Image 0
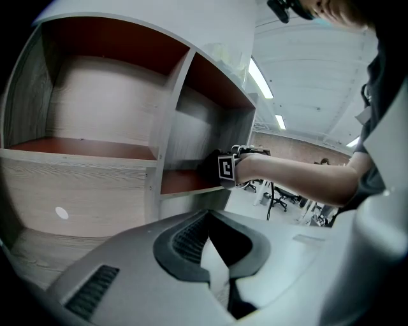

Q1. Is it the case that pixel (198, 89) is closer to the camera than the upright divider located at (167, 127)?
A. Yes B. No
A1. B

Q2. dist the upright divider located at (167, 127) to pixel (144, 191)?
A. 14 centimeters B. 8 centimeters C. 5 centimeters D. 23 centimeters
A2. D

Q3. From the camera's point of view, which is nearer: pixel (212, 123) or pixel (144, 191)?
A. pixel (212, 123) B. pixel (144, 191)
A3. B

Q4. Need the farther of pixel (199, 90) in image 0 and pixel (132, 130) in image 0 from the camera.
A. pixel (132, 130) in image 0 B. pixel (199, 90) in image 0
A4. B

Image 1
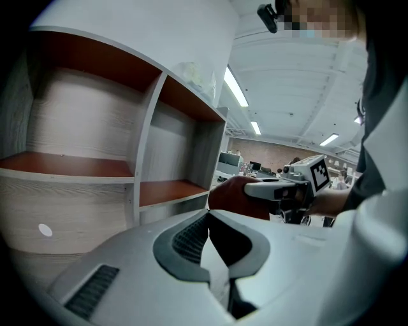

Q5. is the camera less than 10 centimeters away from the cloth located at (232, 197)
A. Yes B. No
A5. B

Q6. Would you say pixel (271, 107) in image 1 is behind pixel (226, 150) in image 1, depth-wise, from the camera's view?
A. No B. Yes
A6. A

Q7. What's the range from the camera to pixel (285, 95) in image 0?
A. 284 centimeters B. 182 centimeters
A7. B

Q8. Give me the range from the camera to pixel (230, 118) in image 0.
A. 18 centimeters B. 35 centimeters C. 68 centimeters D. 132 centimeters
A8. B

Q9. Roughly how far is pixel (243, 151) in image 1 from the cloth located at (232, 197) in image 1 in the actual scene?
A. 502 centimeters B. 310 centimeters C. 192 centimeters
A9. A

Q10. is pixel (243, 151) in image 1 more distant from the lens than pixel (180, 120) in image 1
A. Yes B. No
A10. A

